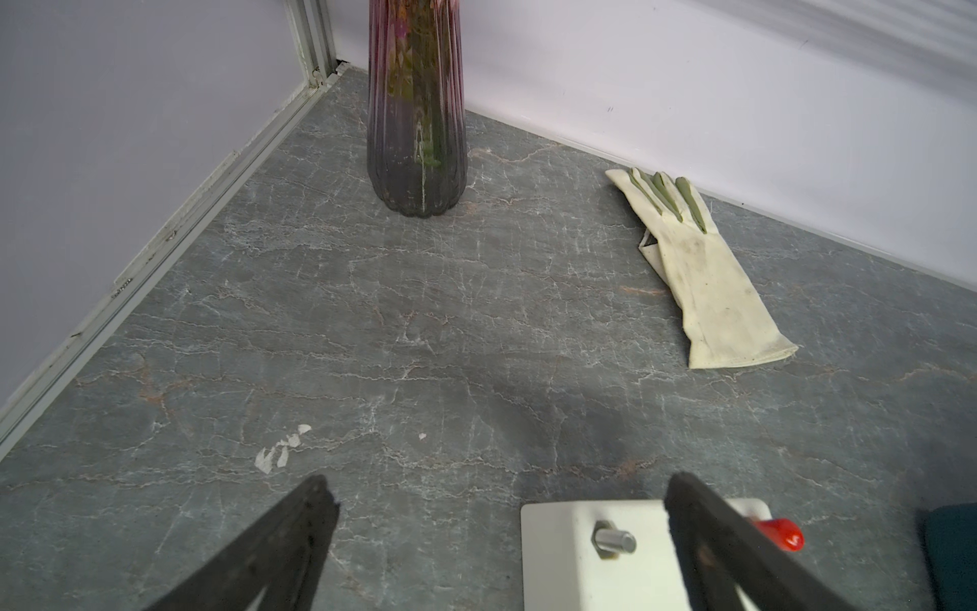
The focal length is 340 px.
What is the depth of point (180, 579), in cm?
20.7
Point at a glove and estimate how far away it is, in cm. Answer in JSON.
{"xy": [730, 329], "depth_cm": 36.3}
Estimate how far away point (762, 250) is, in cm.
43.9
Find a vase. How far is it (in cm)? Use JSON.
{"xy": [415, 130], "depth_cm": 30.0}
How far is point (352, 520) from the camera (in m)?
0.235
